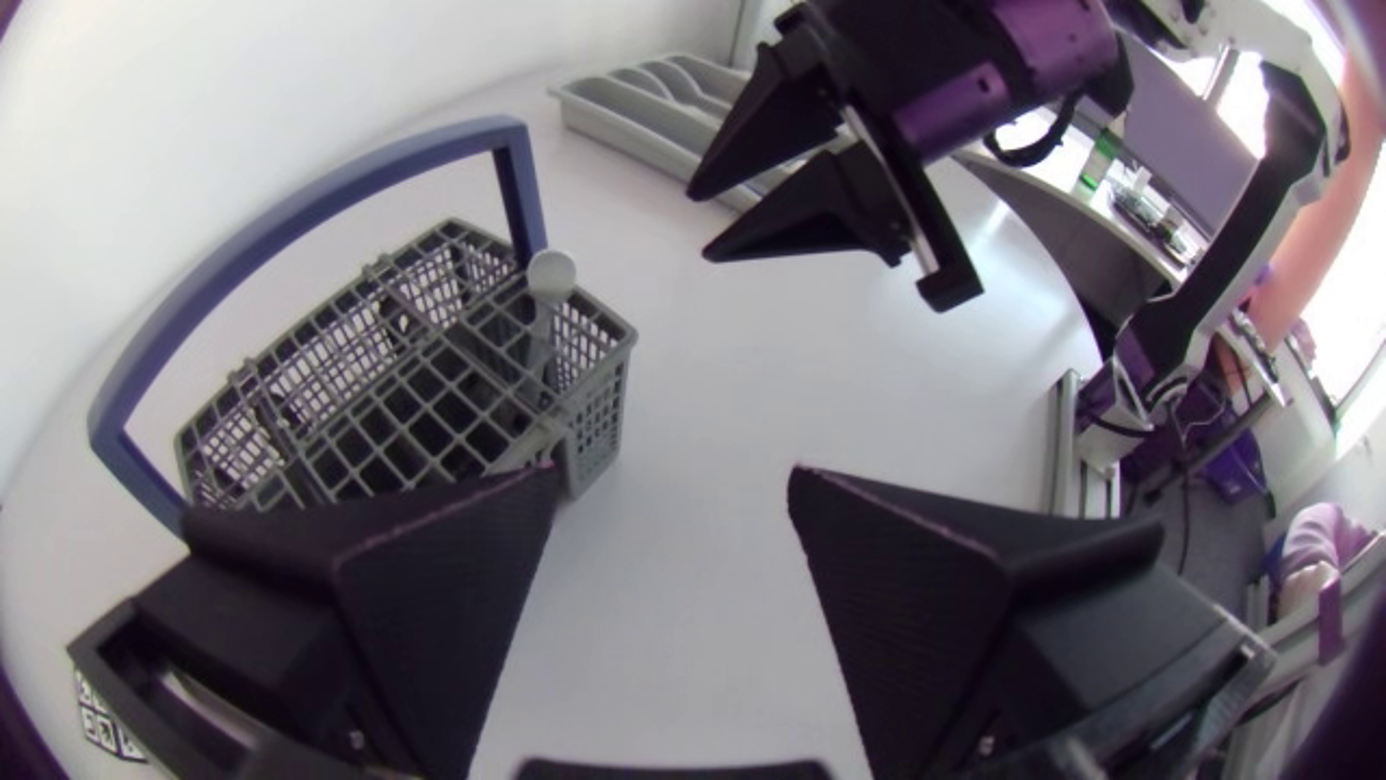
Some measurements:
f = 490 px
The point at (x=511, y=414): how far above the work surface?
11.5 cm
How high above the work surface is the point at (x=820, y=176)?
21.8 cm
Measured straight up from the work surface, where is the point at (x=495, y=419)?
11.6 cm
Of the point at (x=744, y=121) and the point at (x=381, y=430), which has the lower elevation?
the point at (x=381, y=430)
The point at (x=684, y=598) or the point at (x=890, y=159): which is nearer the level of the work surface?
the point at (x=684, y=598)
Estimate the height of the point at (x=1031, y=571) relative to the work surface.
25.8 cm
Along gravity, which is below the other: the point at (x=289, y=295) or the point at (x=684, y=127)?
the point at (x=289, y=295)
